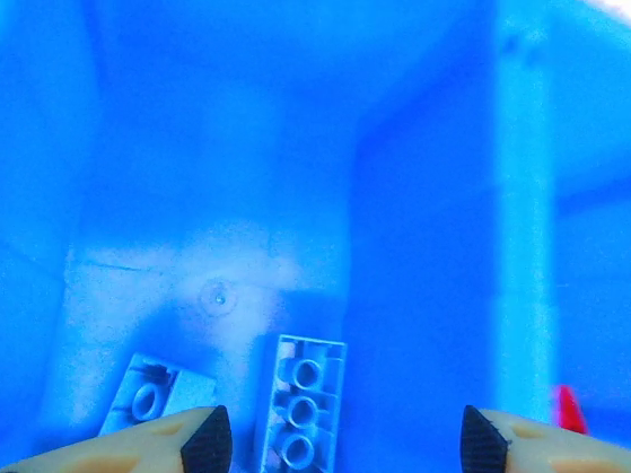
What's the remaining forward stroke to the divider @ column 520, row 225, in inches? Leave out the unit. 2.3
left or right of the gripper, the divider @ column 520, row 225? right
